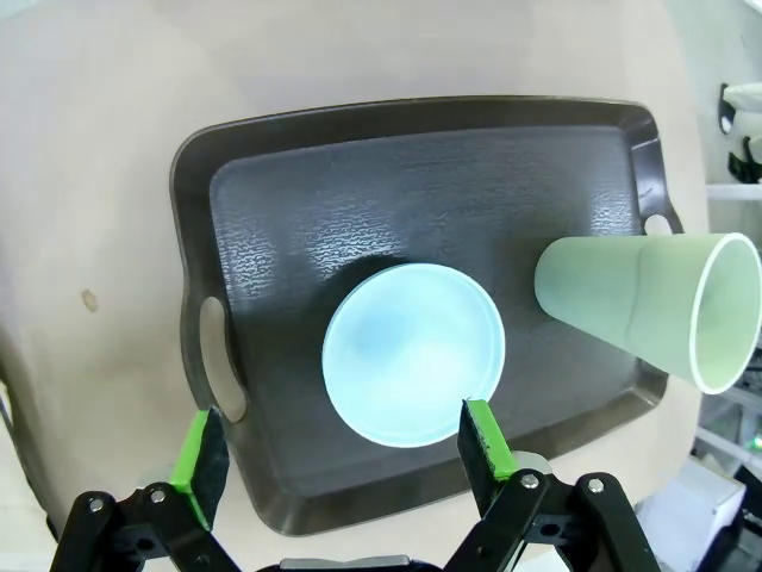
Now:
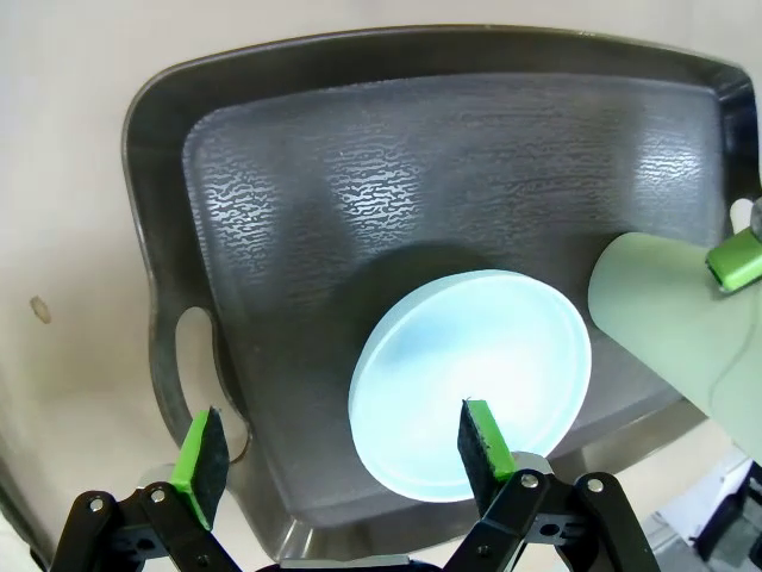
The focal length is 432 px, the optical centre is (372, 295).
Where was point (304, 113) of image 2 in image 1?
[293, 163]
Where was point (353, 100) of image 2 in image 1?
[326, 154]
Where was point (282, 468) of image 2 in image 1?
[273, 436]
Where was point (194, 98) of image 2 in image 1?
[219, 150]
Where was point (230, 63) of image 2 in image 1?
[244, 128]
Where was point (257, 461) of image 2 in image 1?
[253, 428]
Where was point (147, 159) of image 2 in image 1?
[186, 189]
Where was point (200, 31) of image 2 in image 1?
[222, 104]
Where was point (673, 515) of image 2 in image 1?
[669, 551]
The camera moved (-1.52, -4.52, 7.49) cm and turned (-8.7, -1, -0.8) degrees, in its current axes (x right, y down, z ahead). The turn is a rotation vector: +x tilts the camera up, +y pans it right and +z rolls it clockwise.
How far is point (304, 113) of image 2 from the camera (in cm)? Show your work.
Match in image 1: (293, 163)
Lens distortion: too large to triangulate
Depth ≈ 17.8 cm
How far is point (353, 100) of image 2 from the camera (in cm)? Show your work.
Match in image 1: (326, 154)
Lens distortion: too large to triangulate
Depth ≈ 18.0 cm
